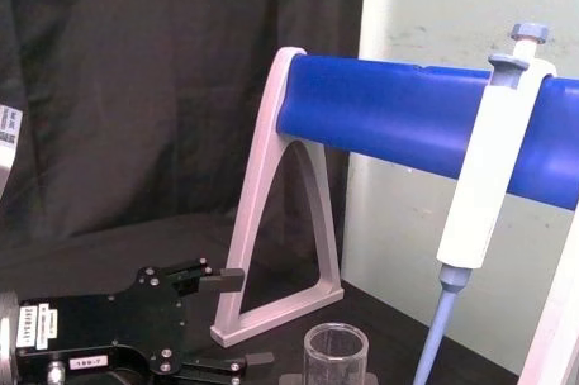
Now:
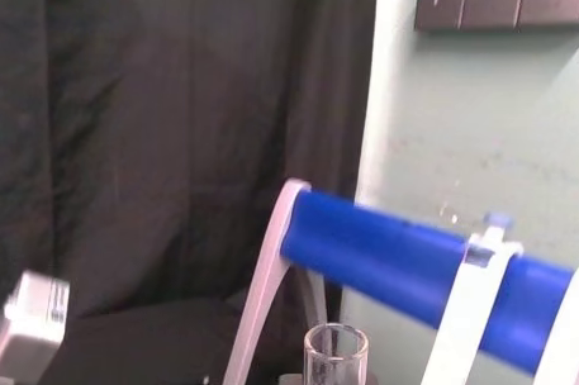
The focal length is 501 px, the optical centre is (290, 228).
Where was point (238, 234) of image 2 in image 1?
[233, 144]
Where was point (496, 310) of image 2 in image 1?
[527, 144]
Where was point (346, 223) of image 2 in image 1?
[348, 81]
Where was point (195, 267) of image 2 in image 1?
[190, 180]
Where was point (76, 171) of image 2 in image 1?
[51, 74]
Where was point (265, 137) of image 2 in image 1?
[255, 34]
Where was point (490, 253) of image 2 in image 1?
[522, 67]
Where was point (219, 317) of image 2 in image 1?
[218, 229]
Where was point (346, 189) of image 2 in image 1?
hidden
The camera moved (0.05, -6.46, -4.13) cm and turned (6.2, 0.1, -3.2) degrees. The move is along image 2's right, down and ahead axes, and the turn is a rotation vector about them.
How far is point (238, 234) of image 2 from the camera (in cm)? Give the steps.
Match in image 1: (233, 144)
Lens distortion: small
With the camera's turn undone = (233, 144) rotated by (-6.2, -0.1, 3.2) degrees = (236, 196)
Disparity in y = 196 - 234 = -38 px
Pixels from centre = 196 - 228 = -32 px
Depth = (focal length × move down - pixels from centre × move ahead) / disparity = (501 × (-6.46) - (-32) × (-4.13)) / (-38) = (-3236.46 - 132.16) / (-38) = -3368.62 / (-38) = 88.6 cm
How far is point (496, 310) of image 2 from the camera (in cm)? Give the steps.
Match in image 1: (527, 144)
Lens distortion: small
With the camera's turn undone = (527, 144) rotated by (-6.2, -0.1, 3.2) degrees = (526, 212)
Disparity in y = 212 - 310 = -98 px
Pixels from centre = 212 - 228 = -16 px
Depth = (focal length × move down - pixels from centre × move ahead) / disparity = (501 × (-6.46) - (-16) × (-4.13)) / (-98) = (-3236.46 - 66.08) / (-98) = -3302.54 / (-98) = 33.7 cm
